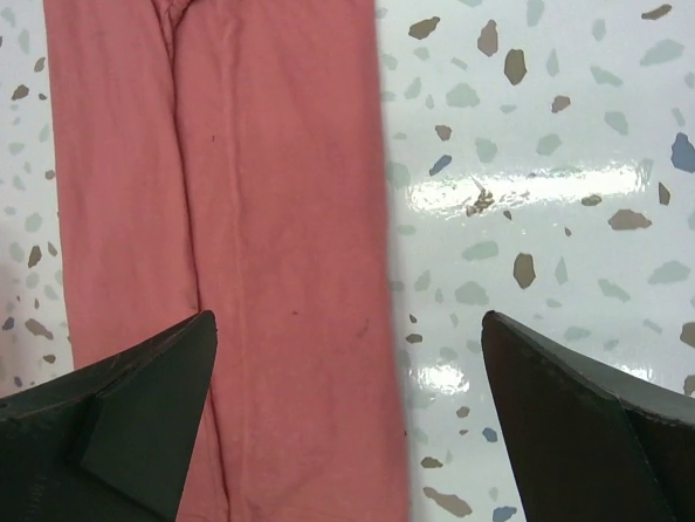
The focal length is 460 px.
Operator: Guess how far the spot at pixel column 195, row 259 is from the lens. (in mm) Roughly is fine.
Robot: 334mm
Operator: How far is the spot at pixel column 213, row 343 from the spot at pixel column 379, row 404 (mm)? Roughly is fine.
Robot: 175mm
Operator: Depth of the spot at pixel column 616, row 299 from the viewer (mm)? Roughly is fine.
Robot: 255mm
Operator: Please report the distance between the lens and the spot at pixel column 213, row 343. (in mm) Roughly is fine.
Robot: 147mm
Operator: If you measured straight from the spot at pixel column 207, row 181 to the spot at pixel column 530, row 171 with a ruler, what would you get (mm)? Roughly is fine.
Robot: 215mm
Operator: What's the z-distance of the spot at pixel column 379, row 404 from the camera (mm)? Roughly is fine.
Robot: 296mm
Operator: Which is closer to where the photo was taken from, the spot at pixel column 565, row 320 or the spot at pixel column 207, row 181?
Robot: the spot at pixel column 565, row 320
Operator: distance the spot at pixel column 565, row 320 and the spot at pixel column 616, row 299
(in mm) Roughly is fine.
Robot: 29mm
